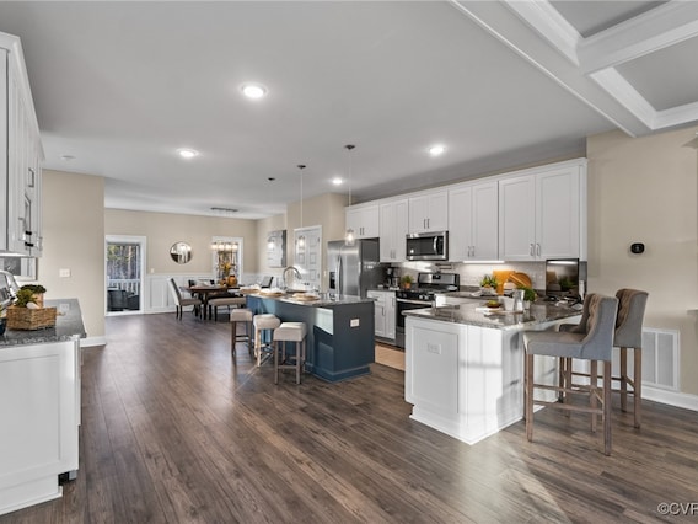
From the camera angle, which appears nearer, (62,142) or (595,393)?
(595,393)

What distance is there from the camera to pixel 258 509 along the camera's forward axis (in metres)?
1.97

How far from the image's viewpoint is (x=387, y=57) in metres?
2.48

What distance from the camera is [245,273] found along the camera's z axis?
453 inches

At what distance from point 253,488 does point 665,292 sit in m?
4.01

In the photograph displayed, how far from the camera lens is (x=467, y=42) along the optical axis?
232 centimetres

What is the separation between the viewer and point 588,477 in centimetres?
230

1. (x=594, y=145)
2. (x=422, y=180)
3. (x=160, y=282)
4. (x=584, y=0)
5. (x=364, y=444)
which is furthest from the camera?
(x=160, y=282)

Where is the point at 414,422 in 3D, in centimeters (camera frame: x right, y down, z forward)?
(55, 134, 306)

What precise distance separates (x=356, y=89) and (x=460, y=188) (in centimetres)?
284

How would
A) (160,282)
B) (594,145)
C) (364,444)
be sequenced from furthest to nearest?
(160,282) > (594,145) > (364,444)

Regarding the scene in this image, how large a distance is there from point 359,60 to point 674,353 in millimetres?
3890

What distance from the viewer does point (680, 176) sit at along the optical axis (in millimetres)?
3478

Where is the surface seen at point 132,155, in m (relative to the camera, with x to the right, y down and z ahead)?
(-2.81, -1.37, 4.64)

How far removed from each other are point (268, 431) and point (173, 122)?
2998 millimetres

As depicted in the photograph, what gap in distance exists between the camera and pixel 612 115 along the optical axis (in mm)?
3187

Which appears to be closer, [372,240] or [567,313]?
[567,313]

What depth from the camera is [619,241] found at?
381 cm

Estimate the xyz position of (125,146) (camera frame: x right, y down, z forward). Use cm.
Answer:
(-267, -137, 430)

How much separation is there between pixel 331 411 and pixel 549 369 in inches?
82.2

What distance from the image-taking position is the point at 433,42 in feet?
7.62

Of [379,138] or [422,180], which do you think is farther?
[422,180]

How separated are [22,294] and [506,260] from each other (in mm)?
4813
